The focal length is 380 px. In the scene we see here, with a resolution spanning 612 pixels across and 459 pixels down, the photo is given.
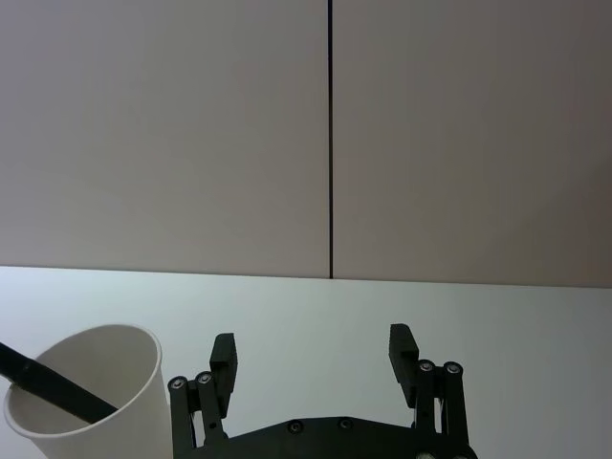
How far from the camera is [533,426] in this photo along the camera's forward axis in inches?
12.45

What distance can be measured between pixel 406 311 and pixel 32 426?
1.177 feet

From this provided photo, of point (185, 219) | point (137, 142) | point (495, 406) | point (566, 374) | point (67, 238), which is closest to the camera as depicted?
point (495, 406)

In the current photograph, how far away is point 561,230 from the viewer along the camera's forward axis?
42.6 centimetres

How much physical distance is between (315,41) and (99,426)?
1.166ft

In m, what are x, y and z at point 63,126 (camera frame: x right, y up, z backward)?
(-0.282, 0.121, -0.438)

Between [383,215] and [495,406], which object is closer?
[495,406]

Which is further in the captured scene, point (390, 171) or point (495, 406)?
point (390, 171)

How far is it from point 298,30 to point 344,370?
33.6cm

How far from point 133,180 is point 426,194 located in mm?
353

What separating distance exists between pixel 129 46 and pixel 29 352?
34.4 centimetres

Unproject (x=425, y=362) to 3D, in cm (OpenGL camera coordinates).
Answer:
(4.6, -5.1, -14.4)

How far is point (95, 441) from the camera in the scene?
209 mm

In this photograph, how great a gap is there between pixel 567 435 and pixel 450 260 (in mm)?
210

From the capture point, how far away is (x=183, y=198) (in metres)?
0.47

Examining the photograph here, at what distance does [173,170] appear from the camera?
0.45 m

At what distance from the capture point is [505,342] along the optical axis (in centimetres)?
39.6

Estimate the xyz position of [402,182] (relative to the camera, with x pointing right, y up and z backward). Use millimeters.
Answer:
(111, 54, -425)

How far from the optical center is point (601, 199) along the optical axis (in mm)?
401

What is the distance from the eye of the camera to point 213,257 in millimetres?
510

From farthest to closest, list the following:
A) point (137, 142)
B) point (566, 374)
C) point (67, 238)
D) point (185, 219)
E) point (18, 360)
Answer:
point (67, 238), point (185, 219), point (137, 142), point (566, 374), point (18, 360)

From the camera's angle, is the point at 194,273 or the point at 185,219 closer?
the point at 185,219

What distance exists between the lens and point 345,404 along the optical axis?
0.34 metres
